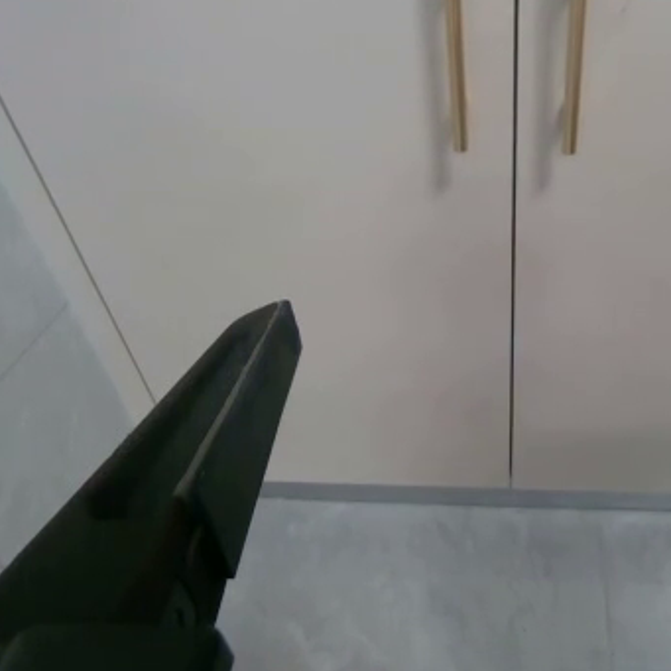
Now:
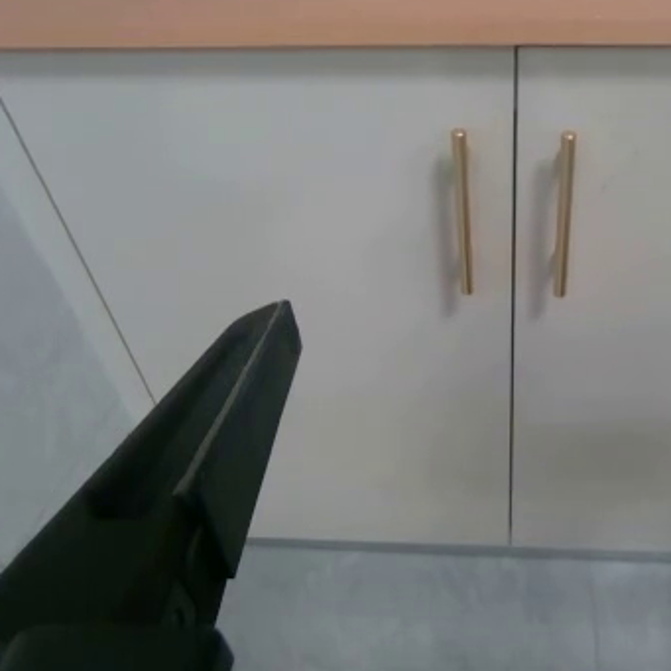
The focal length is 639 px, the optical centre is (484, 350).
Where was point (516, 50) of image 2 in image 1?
out of view
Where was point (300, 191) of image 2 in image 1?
[263, 22]
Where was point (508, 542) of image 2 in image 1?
[508, 484]
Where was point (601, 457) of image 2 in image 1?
[613, 376]
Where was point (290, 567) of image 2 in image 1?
[268, 518]
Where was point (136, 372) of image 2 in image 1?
[84, 269]
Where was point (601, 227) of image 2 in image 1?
[617, 69]
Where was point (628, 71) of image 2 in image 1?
out of view
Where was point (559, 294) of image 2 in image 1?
[568, 152]
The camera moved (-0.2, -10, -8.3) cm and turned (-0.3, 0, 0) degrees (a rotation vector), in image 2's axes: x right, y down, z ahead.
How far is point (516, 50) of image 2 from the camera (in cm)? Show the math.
In image 1: out of view, so can't triangulate
Depth by eye ~ 44.2 cm
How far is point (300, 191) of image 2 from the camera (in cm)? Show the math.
In image 1: (263, 22)
Lens distortion: small
Without the rotation = (263, 22) rotated by (0.3, 0, 0) degrees = (262, 18)
Shift in y = 18 - 191 = -173 px
Pixels from centre = 18 - 350 = -332 px
Depth = (focal length * move down - pixels from centre * move ahead) / shift = (639 * (-10) - (-332) * (-8.3)) / (-173) = (-6390 - 2755.6) / (-173) = -9145.6 / (-173) = 52.9 cm
